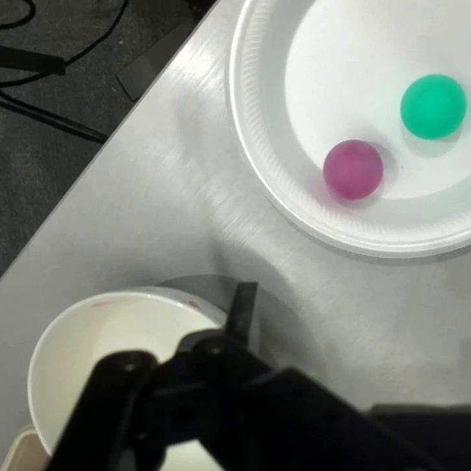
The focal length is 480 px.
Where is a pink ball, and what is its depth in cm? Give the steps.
Location: (354, 170)
Edges: (322, 170), (383, 170)
Size in the image = 383 - 322 = 61 px
Physical size ≈ 4.0 cm
Distance from the camera = focal length · physical size / size in the image = 480 · 4.0 / 61 = 31.5 cm
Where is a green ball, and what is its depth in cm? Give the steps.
Location: (432, 107)
Edges: (400, 107), (466, 107)
Size in the image = 466 - 400 = 66 px
Physical size ≈ 3.9 cm
Distance from the camera = focal length · physical size / size in the image = 480 · 3.9 / 66 = 28.4 cm
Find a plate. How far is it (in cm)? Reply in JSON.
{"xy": [356, 86], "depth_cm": 32.4}
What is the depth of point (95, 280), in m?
0.400
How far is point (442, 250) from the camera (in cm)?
32.5
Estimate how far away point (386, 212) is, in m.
0.338
